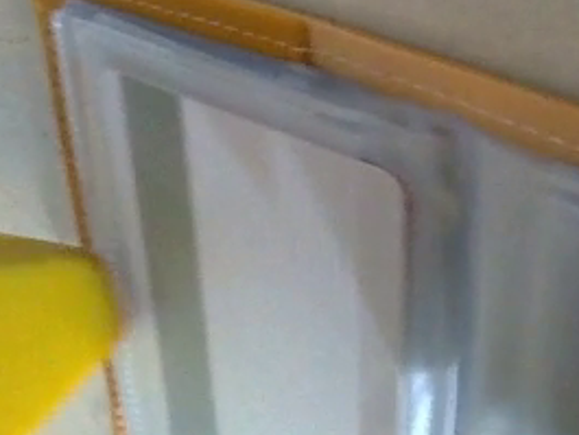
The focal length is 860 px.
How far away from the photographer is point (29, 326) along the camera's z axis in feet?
0.418

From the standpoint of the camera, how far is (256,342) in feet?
0.409

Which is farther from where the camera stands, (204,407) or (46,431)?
(46,431)

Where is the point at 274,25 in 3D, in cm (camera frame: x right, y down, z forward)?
(-0.2, -2.4, 10.5)

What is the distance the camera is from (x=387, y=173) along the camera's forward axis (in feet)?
0.303

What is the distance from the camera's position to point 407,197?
0.300ft

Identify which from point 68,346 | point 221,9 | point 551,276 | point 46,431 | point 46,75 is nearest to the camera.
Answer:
point 551,276

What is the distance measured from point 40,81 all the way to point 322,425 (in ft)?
0.304

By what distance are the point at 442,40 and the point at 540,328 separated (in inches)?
1.25

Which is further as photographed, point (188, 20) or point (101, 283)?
point (101, 283)

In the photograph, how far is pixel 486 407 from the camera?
0.315 ft

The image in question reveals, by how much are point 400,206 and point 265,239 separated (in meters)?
0.027

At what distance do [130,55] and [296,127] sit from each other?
3.2cm

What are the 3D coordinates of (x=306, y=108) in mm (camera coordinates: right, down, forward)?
(2, -13, 98)

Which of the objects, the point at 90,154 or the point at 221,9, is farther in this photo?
the point at 90,154

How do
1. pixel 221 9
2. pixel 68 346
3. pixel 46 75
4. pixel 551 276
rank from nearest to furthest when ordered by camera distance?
pixel 551 276, pixel 221 9, pixel 68 346, pixel 46 75

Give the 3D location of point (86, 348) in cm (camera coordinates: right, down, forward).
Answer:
(-3.0, 2.0, 13.7)

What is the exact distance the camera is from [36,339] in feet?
0.420

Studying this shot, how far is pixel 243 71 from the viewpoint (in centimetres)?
10.5

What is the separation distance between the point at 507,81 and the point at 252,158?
0.037 metres

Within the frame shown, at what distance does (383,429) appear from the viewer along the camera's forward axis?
0.108m

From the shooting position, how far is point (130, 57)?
121mm

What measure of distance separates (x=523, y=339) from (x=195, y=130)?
2.04 inches
